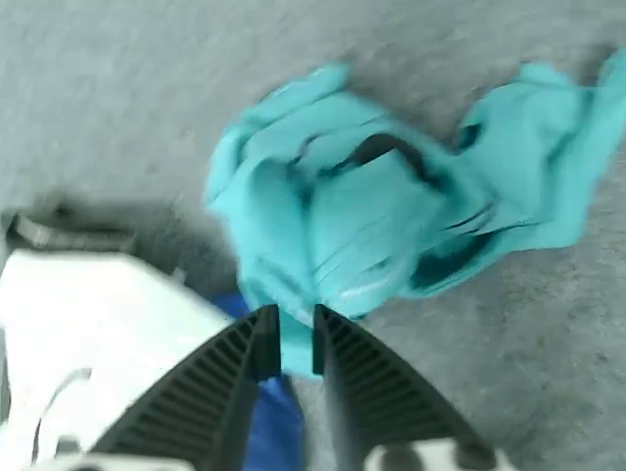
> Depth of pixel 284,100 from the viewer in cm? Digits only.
27.2
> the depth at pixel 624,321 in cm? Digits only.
25.6
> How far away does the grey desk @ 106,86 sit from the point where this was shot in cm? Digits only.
33.4
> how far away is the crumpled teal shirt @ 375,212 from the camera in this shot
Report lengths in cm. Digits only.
21.2
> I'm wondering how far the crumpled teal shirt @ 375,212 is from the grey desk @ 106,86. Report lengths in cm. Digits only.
23.8
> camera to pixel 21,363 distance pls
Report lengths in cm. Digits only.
28.2
